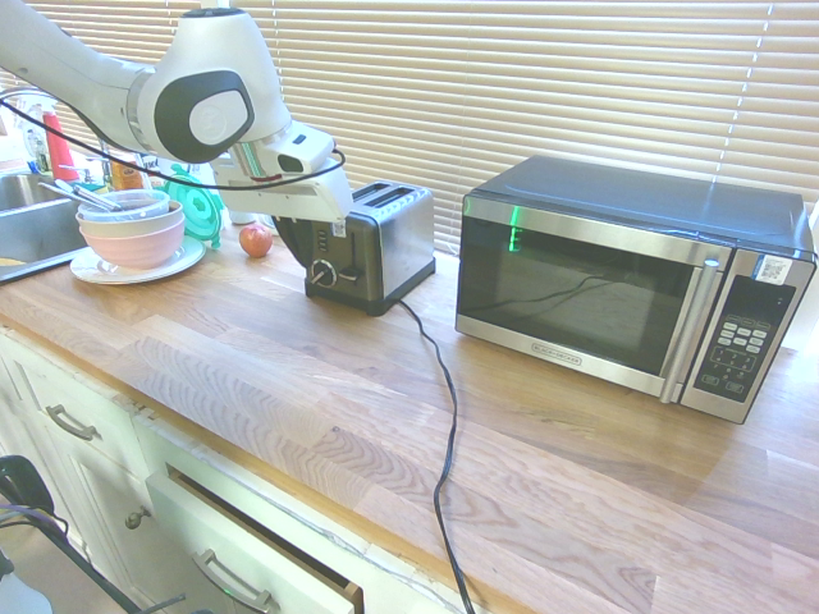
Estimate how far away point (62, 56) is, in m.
0.494
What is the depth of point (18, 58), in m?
0.464
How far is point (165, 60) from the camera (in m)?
0.504
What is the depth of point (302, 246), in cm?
73.4
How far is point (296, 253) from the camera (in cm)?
75.1
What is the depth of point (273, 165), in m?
0.610
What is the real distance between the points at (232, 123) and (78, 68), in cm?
15.7
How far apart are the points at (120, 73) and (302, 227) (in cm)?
26.8
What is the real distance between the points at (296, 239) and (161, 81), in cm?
28.1
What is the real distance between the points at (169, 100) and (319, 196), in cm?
20.4
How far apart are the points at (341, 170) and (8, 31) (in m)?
0.335
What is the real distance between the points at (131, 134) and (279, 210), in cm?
20.2
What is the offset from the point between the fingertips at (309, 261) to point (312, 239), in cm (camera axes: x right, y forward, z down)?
1.1, -2.7, -2.9
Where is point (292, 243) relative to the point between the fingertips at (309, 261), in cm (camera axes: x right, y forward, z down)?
-1.8, -3.3, -2.3
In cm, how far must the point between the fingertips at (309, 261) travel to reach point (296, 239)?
5.1
